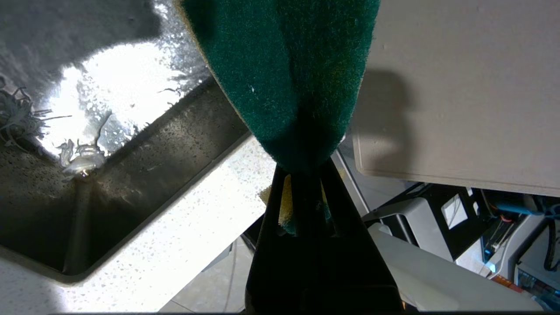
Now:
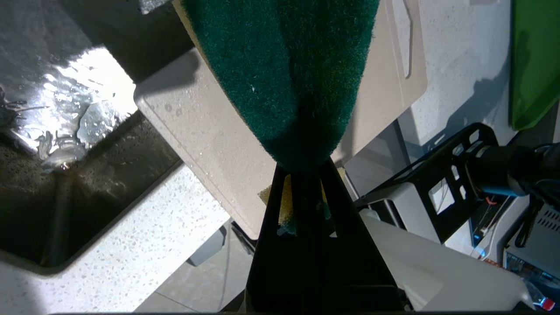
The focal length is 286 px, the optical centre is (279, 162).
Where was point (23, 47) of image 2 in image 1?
[51, 59]
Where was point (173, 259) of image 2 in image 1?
[188, 270]
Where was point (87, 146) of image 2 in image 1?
[106, 154]
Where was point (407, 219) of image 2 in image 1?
[419, 235]
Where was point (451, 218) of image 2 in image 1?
[464, 234]
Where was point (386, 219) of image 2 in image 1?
[399, 235]
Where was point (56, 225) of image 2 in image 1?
[77, 232]
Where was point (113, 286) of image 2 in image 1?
[131, 295]
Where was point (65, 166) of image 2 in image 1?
[85, 173]
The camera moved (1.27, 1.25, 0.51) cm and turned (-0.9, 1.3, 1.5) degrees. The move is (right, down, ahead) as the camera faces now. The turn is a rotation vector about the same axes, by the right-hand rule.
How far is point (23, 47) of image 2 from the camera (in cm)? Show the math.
Match in image 1: (51, 59)
Lens distortion: small
Corrected for the turn = (51, 59) rotated by (0.9, -1.3, -1.5) degrees = (36, 58)
Disparity in x = 36 - 23 = 13 px
Pixels from centre = 36 - 279 = -243 px
Depth = (focal length × move right - pixels from centre × move ahead) / disparity = (286 × 1.27 - (-243) × 0.51) / 13 = (363.22 - (-123.93)) / 13 = 487.15 / 13 = 37.5 cm
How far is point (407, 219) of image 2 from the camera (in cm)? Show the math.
Match in image 1: (419, 235)
Lens distortion: small
Corrected for the turn = (419, 235) rotated by (0.9, -1.3, -1.5) degrees = (412, 226)
Disparity in y = 226 - 219 = 7 px, too small to triangulate
Depth ≈ 48.2 cm
